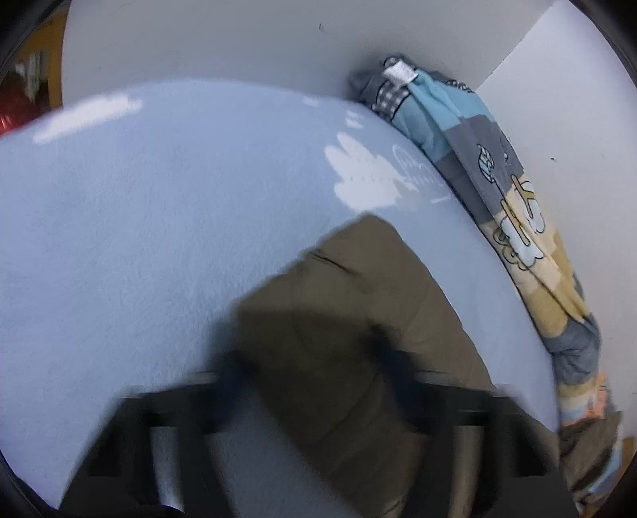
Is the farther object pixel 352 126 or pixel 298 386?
pixel 352 126

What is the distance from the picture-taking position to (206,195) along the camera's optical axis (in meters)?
0.145

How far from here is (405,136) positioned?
0.380 m

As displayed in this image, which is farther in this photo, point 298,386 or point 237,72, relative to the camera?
point 237,72

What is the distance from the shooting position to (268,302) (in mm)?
101

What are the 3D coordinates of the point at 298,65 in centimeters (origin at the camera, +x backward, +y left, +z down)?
(-28.9, 2.9, -31.8)

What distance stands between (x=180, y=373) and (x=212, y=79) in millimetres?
332

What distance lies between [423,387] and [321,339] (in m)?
0.049

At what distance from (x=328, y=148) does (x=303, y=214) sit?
11.2cm

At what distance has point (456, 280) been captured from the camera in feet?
0.764

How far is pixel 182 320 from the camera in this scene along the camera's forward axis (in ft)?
0.347

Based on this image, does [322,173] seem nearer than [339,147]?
Yes

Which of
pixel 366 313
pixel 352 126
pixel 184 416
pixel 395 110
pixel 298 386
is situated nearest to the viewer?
pixel 184 416

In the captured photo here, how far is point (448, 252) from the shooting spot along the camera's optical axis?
0.824 feet

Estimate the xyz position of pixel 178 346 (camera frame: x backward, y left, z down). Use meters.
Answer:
(-0.099, 0.067, 0.038)

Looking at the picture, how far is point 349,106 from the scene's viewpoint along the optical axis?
0.351m

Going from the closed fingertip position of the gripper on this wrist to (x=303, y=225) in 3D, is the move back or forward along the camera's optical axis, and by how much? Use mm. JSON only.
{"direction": "forward", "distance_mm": 40}

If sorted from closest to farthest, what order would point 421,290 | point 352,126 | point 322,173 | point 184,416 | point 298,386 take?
point 184,416 → point 298,386 → point 421,290 → point 322,173 → point 352,126

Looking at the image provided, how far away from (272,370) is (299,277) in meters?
0.043

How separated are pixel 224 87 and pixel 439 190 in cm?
33.8

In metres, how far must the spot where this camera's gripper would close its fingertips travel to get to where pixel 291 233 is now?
0.067

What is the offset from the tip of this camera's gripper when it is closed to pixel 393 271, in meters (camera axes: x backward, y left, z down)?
(-0.009, -0.046, -0.031)

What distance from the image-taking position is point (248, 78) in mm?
269

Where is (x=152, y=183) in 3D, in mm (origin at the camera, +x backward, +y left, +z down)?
(-130, 110, -56)

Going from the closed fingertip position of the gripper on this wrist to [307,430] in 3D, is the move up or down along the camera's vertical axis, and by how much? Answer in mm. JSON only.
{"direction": "down", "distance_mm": 38}

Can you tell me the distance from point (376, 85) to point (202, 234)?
0.416 m

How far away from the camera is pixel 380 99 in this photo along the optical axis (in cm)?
36.0
